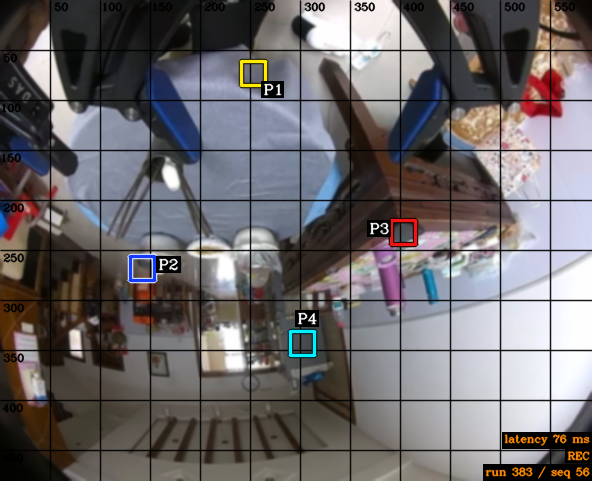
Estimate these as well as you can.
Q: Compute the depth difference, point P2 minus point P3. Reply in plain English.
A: 2.59 metres, approximately.
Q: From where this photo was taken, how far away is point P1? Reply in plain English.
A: 0.36 metres, roughly.
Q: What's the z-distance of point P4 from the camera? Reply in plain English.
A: I'd say 2.99 metres.
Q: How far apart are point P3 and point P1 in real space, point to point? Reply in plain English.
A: They're about 0.47 metres apart.
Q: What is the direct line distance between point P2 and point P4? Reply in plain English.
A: It's about 2.81 metres.
